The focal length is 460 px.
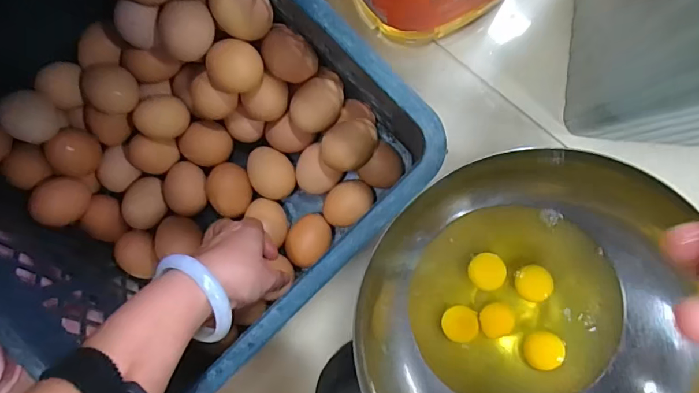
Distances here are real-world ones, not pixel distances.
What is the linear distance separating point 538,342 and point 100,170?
45.8 centimetres

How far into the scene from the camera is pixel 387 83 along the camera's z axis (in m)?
0.29

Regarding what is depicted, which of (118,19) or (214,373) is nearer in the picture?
(214,373)

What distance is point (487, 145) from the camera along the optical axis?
0.45 meters

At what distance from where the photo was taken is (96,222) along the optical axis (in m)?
0.46

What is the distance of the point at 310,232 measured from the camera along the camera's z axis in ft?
1.47

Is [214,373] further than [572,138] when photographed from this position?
No

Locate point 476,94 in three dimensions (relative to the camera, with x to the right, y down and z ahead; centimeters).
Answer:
(12.8, -10.3, 46.6)

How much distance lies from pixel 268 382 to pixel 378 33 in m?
0.39

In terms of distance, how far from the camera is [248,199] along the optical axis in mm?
462

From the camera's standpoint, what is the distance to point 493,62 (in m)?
0.47

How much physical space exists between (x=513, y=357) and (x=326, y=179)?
0.801 ft

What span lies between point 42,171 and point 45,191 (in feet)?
0.09

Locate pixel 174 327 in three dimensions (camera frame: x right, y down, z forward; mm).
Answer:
(-103, 77, 273)

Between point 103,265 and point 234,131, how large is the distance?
186 mm

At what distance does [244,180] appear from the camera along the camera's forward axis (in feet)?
1.50

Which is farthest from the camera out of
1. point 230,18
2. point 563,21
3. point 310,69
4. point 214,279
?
point 563,21

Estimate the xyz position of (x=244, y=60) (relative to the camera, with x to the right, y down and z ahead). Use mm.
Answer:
(-86, -111, 378)

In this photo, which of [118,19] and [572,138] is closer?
[118,19]

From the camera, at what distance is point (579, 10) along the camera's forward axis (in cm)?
45.4

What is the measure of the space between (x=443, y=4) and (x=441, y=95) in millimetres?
115

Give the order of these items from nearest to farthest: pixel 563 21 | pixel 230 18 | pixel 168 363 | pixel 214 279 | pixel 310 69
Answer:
pixel 168 363, pixel 214 279, pixel 230 18, pixel 310 69, pixel 563 21

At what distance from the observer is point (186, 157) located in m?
0.46
